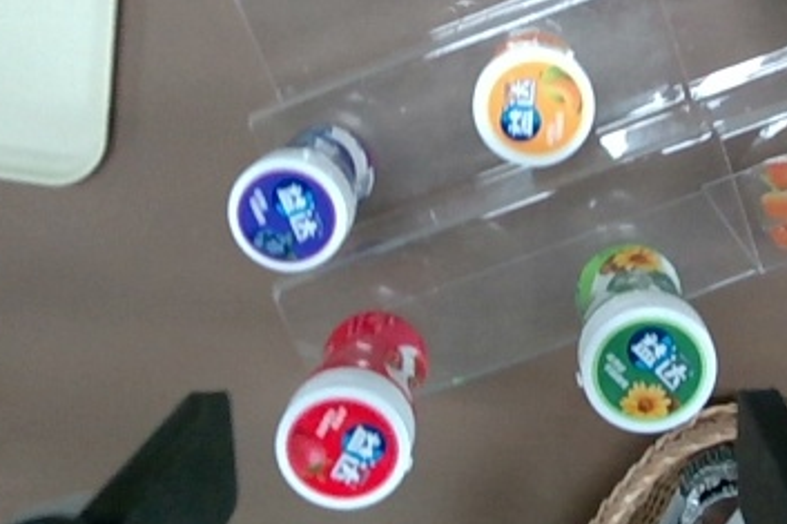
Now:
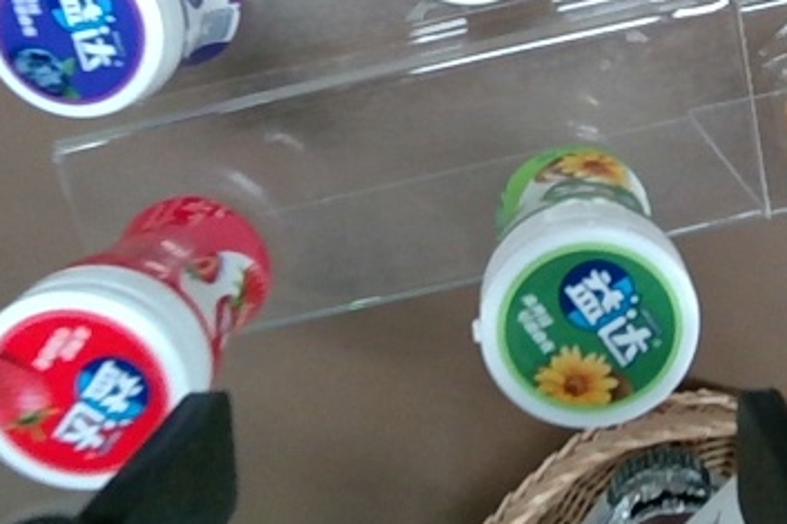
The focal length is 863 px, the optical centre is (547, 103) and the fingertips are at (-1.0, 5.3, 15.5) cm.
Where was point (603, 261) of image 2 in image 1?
[652, 327]
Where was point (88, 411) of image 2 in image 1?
[349, 459]
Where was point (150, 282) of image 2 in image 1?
[373, 374]
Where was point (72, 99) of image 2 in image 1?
[291, 259]
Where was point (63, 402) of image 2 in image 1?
[334, 455]
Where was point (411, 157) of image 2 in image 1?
[512, 263]
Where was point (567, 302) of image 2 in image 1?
[633, 355]
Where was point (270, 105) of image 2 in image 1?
[412, 243]
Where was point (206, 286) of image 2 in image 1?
[399, 372]
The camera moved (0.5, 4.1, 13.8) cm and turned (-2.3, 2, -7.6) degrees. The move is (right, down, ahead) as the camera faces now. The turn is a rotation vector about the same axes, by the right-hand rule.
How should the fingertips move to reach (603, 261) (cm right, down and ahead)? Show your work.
Match in image 1: (652, 327)
Lens distortion: small
Corrected for the turn = (652, 327) rotated by (2.3, -2, 7.6) degrees = (593, 300)
Disparity in y = 300 − 261 = 39 px
Pixels from centre = 300 − 103 = 197 px
Depth = (focal length × move down − pixels from centre × move ahead) / disparity = (863 × 4.1 − 197 × 13.8) / 39 = (3538.3 − 2718.6) / 39 = 819.7 / 39 = 21.0 cm
Right of the camera = (x − centre x) × depth / focal length = (603 − 547) × 21.0 / 863 = 1.4 cm
Down from the camera = (y − centre y) × depth / focal length = (261 − 103) × 21.0 / 863 = 3.8 cm
Offset = (right, down, depth) − fingertips = (1.4, 3.8, 21.0) − (-1.0, 5.3, 15.5) = (2.4, -1.5, 5.5) cm
Between the fingers? no
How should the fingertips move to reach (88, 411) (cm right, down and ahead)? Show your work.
Match in image 1: (349, 459)
Lens distortion: small
Corrected for the turn = (349, 459) rotated by (2.3, -2, 7.6) degrees = (277, 391)
Disparity in x = 277 − 88 = 189 px
Pixels from centre = 277 − 547 = -270 px
Depth = (focal length × move right − pixels from centre × move ahead) / disparity = (863 × 0.5 − (-270) × 13.8) / 189 = (431.5 − (-3726)) / 189 = 4157.5 / 189 = 22.0 cm
Right of the camera ≈ -11.9 cm
Down from the camera ≈ 8.0 cm
Offset = (right, down, depth) − fingertips = (-11.9, 8.0, 22.0) − (-1.0, 5.3, 15.5) = (-10.9, 2.7, 6.5) cm
Between the fingers? no
